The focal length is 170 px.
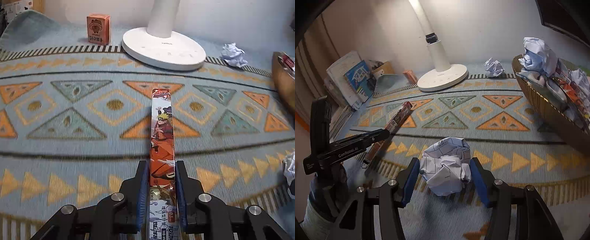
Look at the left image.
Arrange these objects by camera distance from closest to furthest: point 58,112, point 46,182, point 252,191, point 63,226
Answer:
point 63,226 < point 46,182 < point 252,191 < point 58,112

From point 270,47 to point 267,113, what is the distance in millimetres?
348

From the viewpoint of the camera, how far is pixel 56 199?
10.8 cm

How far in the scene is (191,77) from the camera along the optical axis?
24.9 centimetres

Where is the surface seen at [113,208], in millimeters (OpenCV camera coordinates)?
(-17, 42, 70)

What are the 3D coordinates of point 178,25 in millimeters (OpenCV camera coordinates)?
(73, -234, 354)

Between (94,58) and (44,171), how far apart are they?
0.608 feet

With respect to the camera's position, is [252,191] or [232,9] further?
[232,9]

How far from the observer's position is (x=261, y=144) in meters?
0.181

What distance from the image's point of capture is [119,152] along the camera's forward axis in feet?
0.484

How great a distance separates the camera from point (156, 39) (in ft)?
0.936

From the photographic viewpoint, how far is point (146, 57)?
23.6 centimetres

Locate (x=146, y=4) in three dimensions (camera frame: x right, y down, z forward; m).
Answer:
(-0.007, -0.263, 0.310)

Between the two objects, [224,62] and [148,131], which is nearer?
[148,131]

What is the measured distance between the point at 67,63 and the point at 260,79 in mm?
394

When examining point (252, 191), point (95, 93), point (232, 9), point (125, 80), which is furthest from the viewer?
point (232, 9)

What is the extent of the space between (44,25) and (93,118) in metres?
0.275

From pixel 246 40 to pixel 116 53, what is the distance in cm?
38.8

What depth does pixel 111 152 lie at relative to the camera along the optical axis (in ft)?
0.479

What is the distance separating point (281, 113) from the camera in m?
0.242

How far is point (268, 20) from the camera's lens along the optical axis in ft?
1.071

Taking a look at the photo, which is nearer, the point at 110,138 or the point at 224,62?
the point at 110,138

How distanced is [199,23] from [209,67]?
6.30 inches
